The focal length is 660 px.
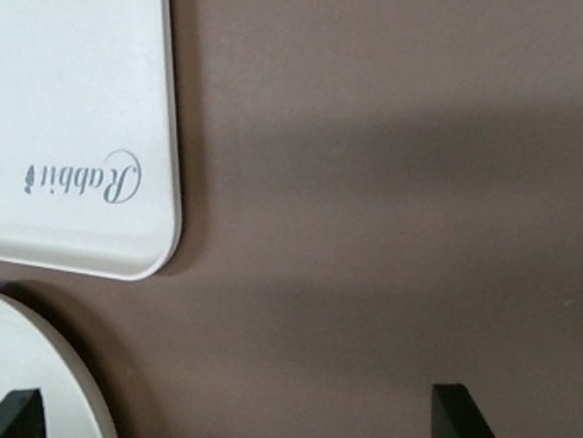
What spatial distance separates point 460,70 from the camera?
0.237m

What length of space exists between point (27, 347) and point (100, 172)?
4.82 inches

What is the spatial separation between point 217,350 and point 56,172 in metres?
0.130

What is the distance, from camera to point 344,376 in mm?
289

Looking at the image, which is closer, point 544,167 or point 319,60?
point 544,167

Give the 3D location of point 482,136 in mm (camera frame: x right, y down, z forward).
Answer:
(69, -30, 238)

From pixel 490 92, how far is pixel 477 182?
0.033 meters

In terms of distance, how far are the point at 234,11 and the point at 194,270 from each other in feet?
0.406

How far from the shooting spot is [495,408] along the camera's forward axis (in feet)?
0.847

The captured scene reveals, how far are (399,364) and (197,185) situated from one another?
0.120 meters

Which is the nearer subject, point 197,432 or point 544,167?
point 544,167

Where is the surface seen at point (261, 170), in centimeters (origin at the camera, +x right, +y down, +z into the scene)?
(-1.3, -2.2, 28.8)

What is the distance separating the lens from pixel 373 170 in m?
0.262

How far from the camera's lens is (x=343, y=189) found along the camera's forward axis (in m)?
0.271

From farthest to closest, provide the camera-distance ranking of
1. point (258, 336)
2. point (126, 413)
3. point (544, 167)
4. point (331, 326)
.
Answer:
point (126, 413), point (258, 336), point (331, 326), point (544, 167)

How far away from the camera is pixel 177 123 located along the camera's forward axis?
305mm

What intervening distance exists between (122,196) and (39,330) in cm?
8.5

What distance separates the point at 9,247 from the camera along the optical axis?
0.380 meters

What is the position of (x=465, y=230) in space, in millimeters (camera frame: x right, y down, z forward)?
(65, 4, 249)

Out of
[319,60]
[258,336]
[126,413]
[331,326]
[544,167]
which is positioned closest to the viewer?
[544,167]

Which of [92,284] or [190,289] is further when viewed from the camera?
[92,284]

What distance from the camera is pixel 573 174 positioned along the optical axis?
226 millimetres

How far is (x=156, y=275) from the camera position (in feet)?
1.089
